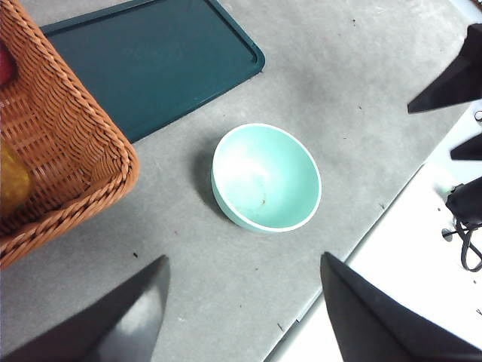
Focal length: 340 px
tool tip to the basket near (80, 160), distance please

The fingertips are 26 cm from the basket near (80, 160).

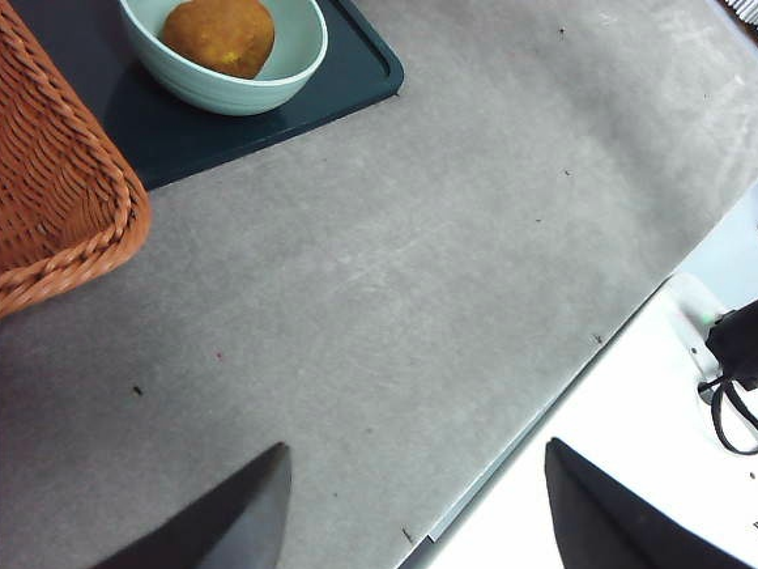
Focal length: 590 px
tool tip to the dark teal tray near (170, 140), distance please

The fingertips are 31 cm from the dark teal tray near (170, 140).

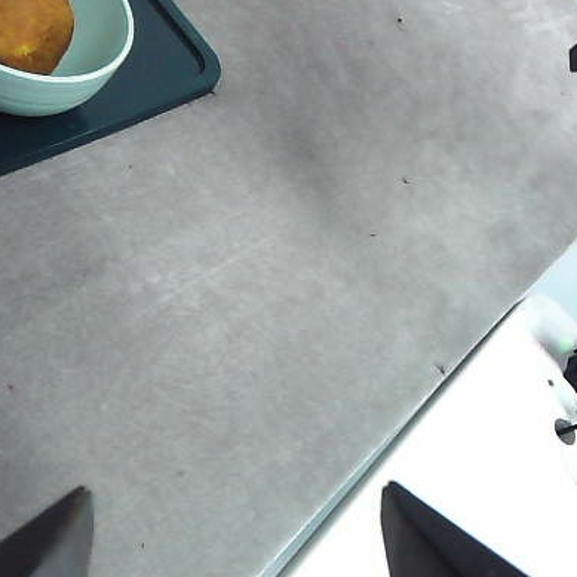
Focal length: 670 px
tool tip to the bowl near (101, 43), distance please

The fingertips are 34 cm from the bowl near (101, 43).

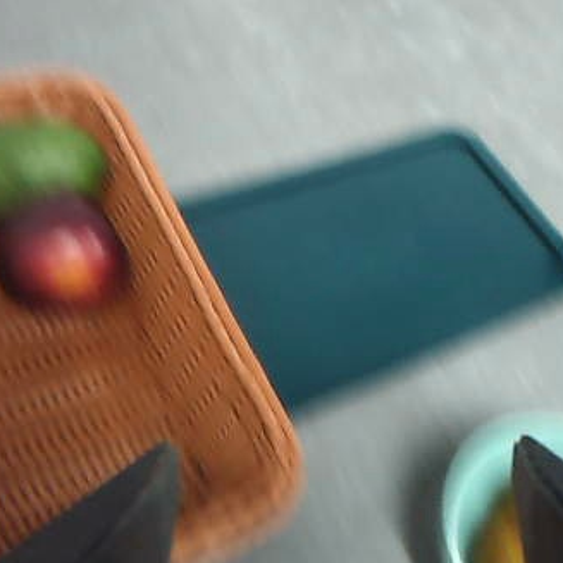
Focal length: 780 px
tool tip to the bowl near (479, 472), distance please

The fingertips are 30 cm from the bowl near (479, 472).

